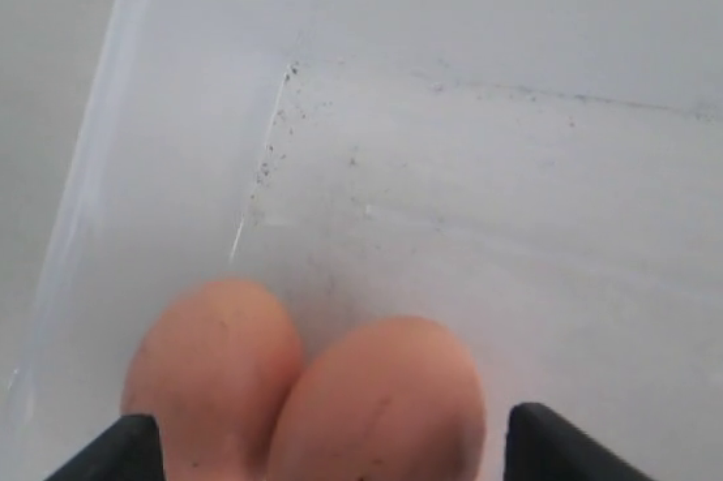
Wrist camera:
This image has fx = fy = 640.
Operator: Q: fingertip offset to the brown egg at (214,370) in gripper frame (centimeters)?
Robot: left: 2.5 cm / up: 0.6 cm / forward: 2.3 cm
